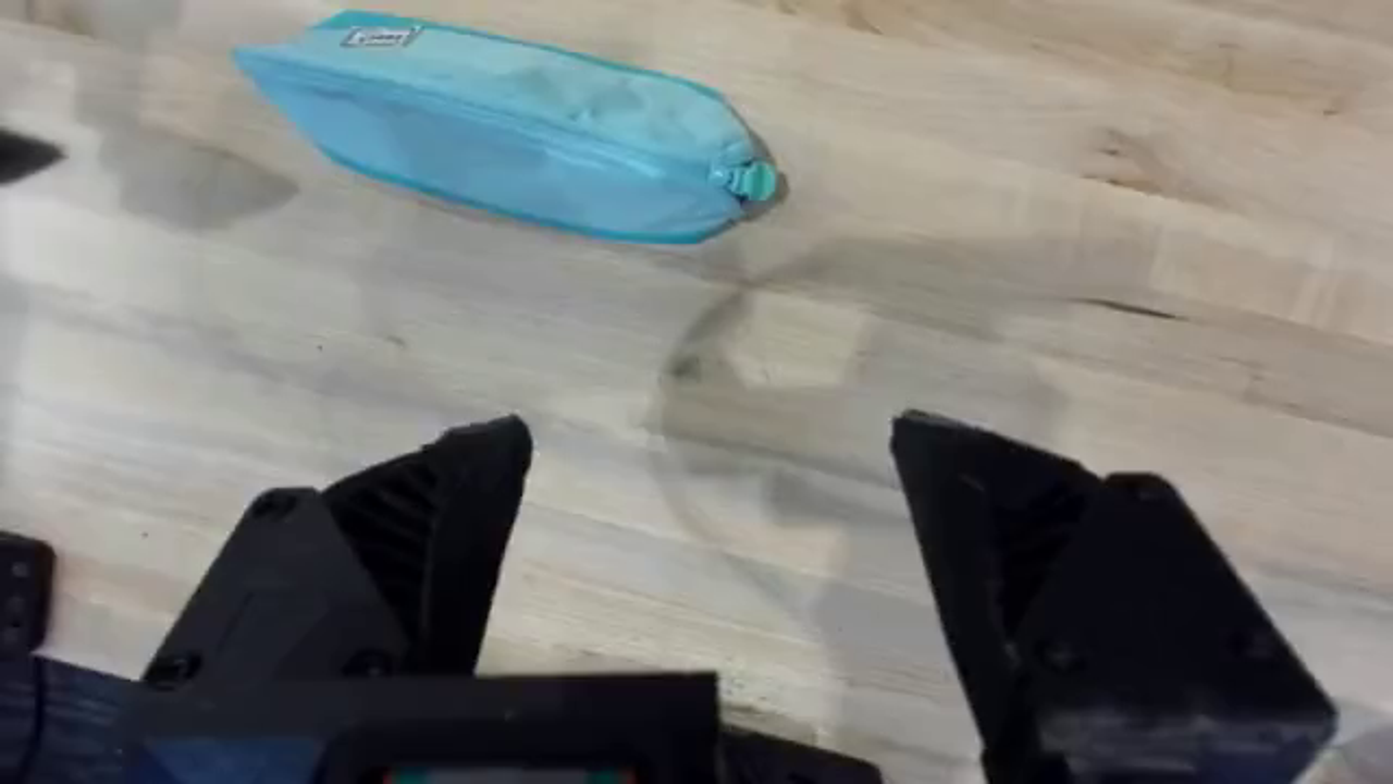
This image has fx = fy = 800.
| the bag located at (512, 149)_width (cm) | 8 |
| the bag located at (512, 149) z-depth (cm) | 34 |
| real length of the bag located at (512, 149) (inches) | 10 |
